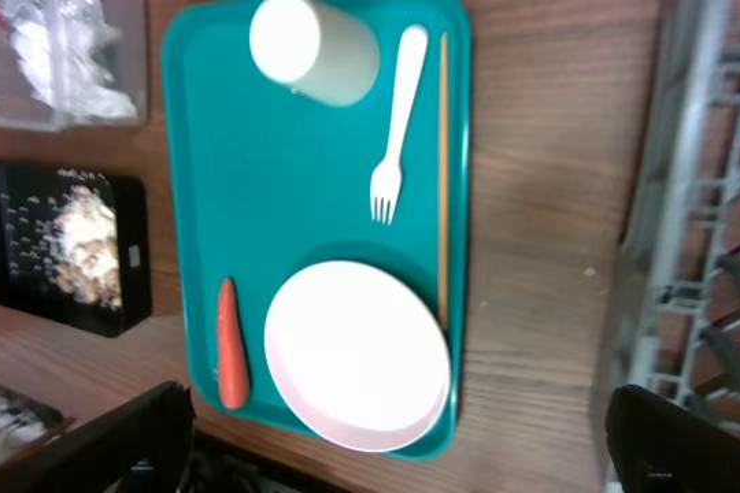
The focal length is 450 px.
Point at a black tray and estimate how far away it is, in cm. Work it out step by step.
Position in the image: (2, 182)
Edge pixels: (46, 318), (66, 169)
Span in pixels = sqrt((66 - 46)**2 + (318 - 169)**2) = 150 px
True span ~ 18.7 cm
Depth = focal length * true span / span in pixels = 450 * 18.7 / 150 = 56.1 cm
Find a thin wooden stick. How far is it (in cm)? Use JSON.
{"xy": [444, 43], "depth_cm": 33.8}
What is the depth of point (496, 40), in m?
0.332
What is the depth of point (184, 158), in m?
0.447
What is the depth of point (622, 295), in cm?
30.3
